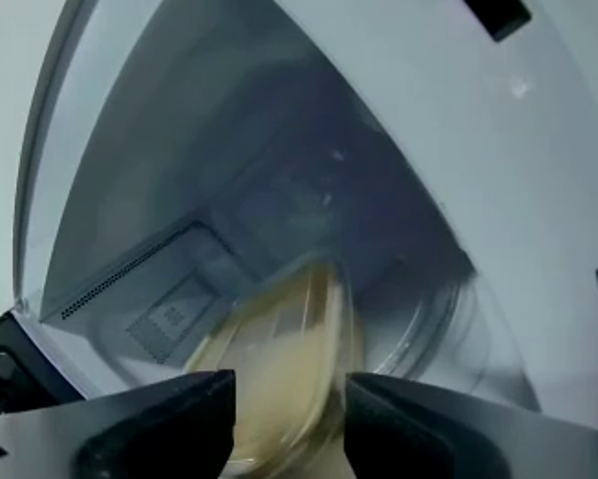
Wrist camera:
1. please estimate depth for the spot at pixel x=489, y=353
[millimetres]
113 millimetres
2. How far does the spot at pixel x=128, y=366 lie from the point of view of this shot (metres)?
0.230 metres
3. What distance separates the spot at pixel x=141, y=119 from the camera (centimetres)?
8.9 centimetres
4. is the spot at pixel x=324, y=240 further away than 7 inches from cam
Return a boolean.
True
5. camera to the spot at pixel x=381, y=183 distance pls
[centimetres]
31.2 centimetres
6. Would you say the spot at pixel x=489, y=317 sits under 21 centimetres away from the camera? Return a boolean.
True
